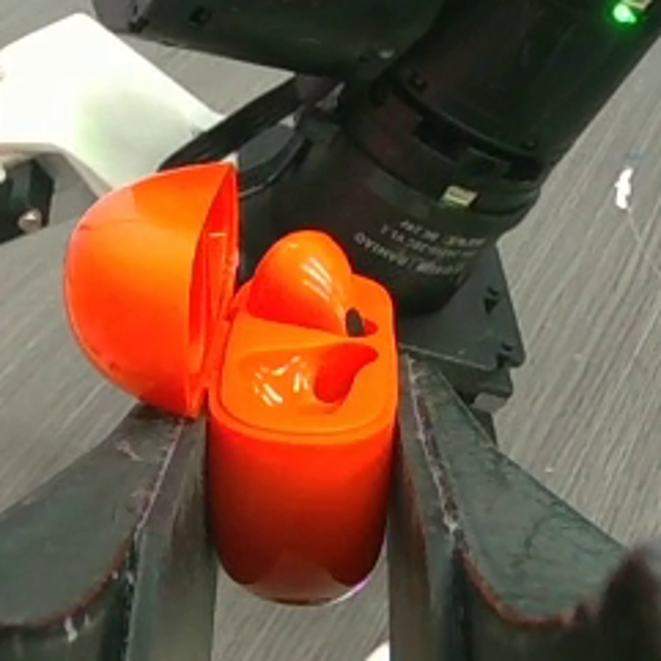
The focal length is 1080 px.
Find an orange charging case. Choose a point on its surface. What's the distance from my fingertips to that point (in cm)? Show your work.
Where the fingertips would meet: pixel (293, 378), depth ≈ 14.9 cm
Orange charging case: pixel (283, 360), depth ≈ 11.9 cm
Ahead = object depth - fingertip depth = 11.9 - 14.9 = -3.0 cm
Right of the fingertips ≈ -0.1 cm
Down from the fingertips ≈ -0.5 cm
Total distance = sqrt(ahead^2 + right^2 + down^2) = sqrt((-3.0)^2 + (-0.1)^2 + (-0.5)^2) = 3.0 cm
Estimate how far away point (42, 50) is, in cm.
25.9
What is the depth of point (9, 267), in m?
0.446
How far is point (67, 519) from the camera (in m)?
0.087
